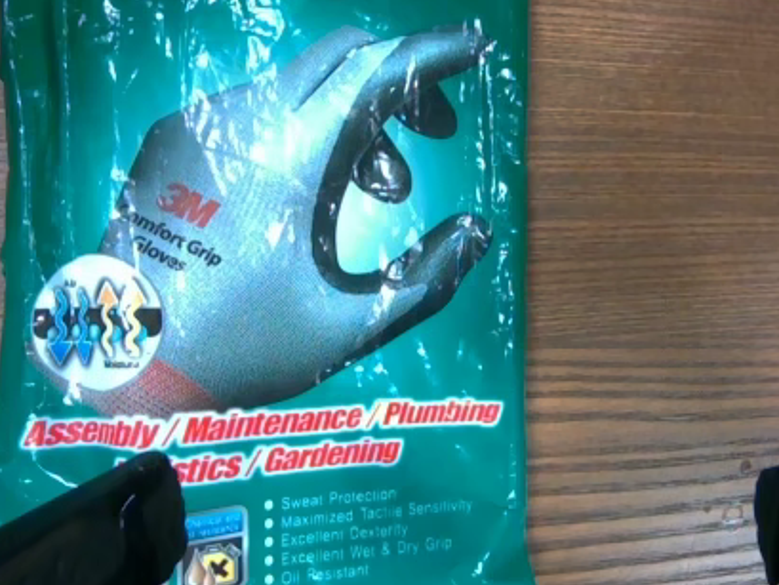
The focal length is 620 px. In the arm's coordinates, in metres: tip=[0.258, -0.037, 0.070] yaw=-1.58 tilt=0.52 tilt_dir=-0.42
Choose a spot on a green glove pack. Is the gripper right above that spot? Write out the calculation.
Green glove pack: at (263, 71)
Going straight down, the gripper lands at: (416, 396)
Error right in the image: about -0.040 m
Error up in the image: about 0.082 m
Image right, in the arm's axes = (cos(yaw), sin(yaw)) = (cos(-1.58), sin(-1.58)) = (-0.009, -1.000)
Image up, in the arm's axes = (-sin(yaw), cos(yaw)) = (1.000, -0.009)
Move = error right * image right + error up * image up = -0.040 * (-0.009, -1.000) + 0.082 * (1.000, -0.009) = (0.082, 0.039) m
Target = tip + move = (0.258, -0.037) + (0.082, 0.039) = (0.340, 0.002) m
Length of the move = sqrt(0.082^2 + 0.039^2) = 0.091 m
Lined up (within 0.02 m)? 0.091 >= 0.02, so no
